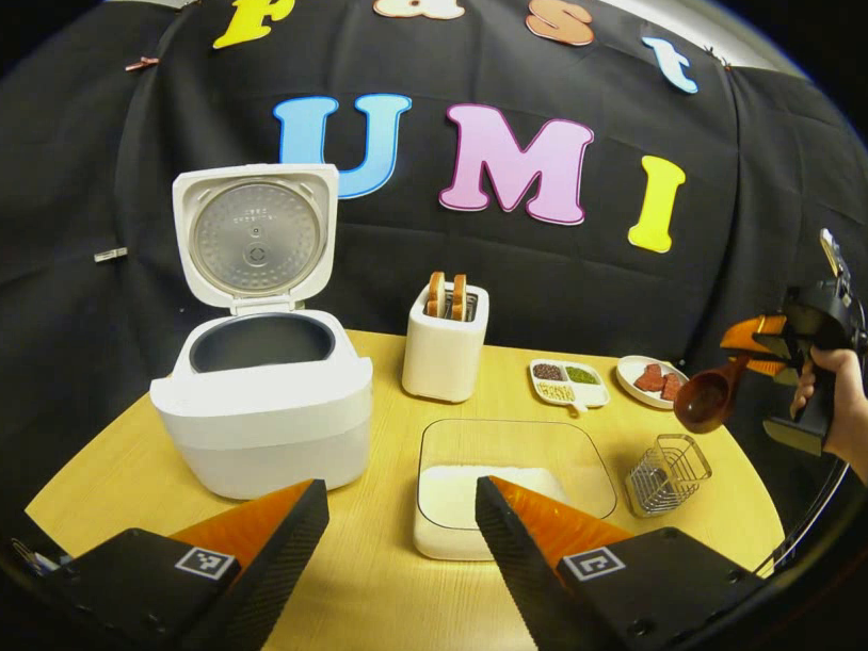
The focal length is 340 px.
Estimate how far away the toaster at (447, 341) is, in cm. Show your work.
Physical span ≈ 11.9 cm
Opposite edges: (407, 335), (483, 347)
Span in pixels = sqrt((483 - 407)^2 + (347 - 335)^2) = 77 px
Depth = focal length * physical span / span in pixels = 340 * 11.9 / 77 = 52.5 cm
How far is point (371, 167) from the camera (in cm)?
68.6
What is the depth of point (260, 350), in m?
0.492
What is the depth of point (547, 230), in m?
0.711
